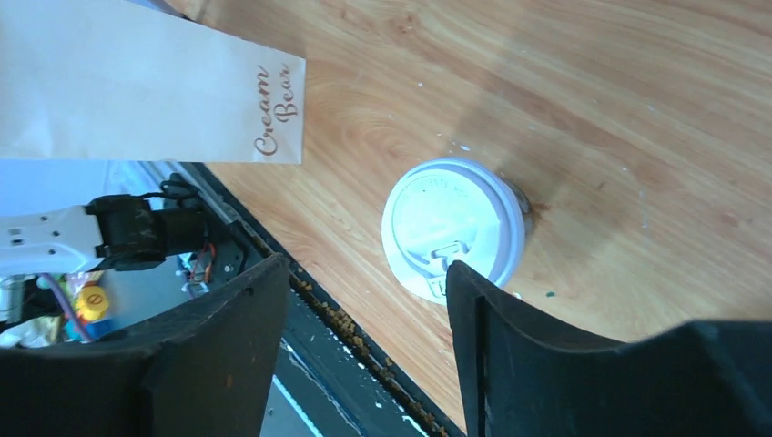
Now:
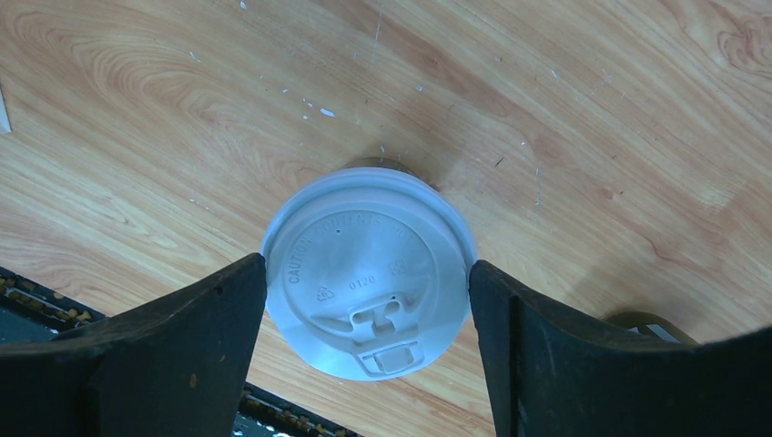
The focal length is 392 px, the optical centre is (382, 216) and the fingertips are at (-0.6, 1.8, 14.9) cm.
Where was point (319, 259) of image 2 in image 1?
[413, 209]
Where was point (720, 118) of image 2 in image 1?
out of view
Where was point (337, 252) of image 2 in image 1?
[420, 204]
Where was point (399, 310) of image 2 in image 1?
[458, 252]
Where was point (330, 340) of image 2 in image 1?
[414, 267]
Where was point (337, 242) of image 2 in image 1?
[421, 197]
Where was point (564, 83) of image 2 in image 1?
[663, 115]
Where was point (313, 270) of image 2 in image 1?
[409, 217]
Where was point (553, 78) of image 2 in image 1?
[650, 112]
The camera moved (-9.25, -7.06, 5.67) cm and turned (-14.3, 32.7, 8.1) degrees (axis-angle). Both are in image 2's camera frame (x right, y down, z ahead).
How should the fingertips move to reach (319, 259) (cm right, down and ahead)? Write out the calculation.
Same point in image 1: (413, 209)
Lens distortion: small
Without the rotation = (413, 209) rotated by (14.3, -32.7, -8.1) degrees = (158, 111)
Parallax in x = 158 - 319 = -161 px
Pixels from centre = 158 - 382 = -224 px
Depth = (focal length * move right - pixels from centre * move ahead) / parallax = (392 * (-9.25) - (-224) * 5.67) / (-161) = (-3626 - (-1270.08)) / (-161) = -2355.92 / (-161) = 14.6 cm
Right of the camera = (x - centre x) * depth / focal length = (319 - 382) * 14.6 / 392 = -2.3 cm
Down from the camera = (y - centre y) * depth / focal length = (259 - 216) * 14.6 / 392 = 1.6 cm
Offset = (right, down, depth) - fingertips = (-2.3, 1.6, 14.6) - (-0.6, 1.8, 14.9) = (-1.7, -0.2, -0.3) cm
If I closed now, would that point be between the fingertips? yes
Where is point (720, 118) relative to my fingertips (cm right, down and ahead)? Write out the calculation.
Same point in image 1: out of view, so can't triangulate
Depth by eye ≈ 22.2 cm
Right of the camera ≈ 19.4 cm
Down from the camera ≈ -5.6 cm
Offset = (right, down, depth) - fingertips = (19.4, -5.6, 22.2) - (-0.6, 1.8, 14.9) = (20.0, -7.4, 7.3) cm
If I closed now, would that point be between the fingertips? no
